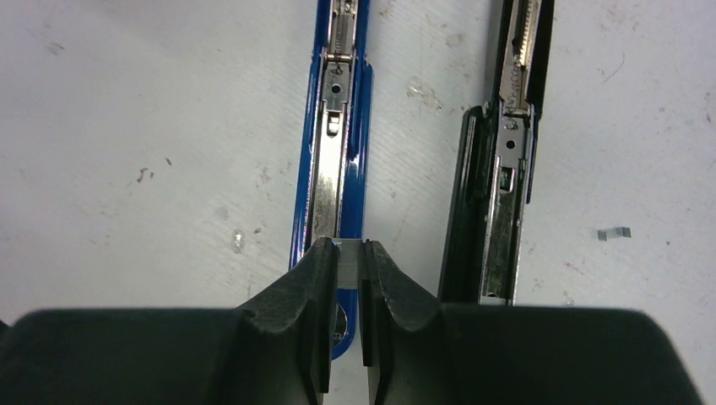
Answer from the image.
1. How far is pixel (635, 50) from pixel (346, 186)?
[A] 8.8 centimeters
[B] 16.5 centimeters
B
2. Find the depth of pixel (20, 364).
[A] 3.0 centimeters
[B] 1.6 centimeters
A
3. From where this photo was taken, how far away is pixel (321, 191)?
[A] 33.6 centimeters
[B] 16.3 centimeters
B
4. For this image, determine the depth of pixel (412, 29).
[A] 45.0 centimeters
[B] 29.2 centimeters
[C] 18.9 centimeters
C
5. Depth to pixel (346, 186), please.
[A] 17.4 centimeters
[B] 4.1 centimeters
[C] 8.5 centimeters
A
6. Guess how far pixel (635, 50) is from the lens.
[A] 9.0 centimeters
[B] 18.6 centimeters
B
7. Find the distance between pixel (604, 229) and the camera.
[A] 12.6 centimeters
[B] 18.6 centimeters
B
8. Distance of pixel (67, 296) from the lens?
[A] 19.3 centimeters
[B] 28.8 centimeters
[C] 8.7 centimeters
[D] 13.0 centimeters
A
